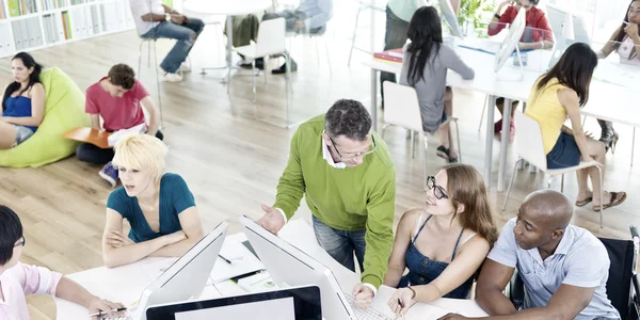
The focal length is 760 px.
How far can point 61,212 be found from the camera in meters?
5.16

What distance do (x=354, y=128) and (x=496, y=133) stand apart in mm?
3732

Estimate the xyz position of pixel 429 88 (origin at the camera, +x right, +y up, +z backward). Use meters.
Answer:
(0.76, 0.50, -5.30)

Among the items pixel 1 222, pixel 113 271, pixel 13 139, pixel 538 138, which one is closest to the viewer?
pixel 1 222

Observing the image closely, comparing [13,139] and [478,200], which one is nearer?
[478,200]

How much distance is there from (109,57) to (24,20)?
2.85 feet

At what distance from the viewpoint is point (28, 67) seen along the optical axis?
18.7ft

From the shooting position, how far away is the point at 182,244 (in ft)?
10.6

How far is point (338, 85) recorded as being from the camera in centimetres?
720

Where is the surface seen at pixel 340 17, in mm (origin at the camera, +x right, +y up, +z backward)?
(180, 1232, -6559)

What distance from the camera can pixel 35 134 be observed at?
5852 mm

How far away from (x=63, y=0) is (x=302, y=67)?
2233mm

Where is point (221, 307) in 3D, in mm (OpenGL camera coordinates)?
(-295, -442, -2268)

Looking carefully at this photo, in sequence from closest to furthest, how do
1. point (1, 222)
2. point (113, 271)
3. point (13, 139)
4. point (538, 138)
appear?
1. point (1, 222)
2. point (113, 271)
3. point (538, 138)
4. point (13, 139)

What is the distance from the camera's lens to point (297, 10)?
20.7 feet

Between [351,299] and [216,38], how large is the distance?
481 cm

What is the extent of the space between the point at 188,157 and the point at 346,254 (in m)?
2.73

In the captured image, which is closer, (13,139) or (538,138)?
(538,138)

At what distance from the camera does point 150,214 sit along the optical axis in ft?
10.9

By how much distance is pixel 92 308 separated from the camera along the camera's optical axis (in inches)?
111

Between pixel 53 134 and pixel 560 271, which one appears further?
pixel 53 134

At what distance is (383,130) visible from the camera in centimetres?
606

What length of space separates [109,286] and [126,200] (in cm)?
43
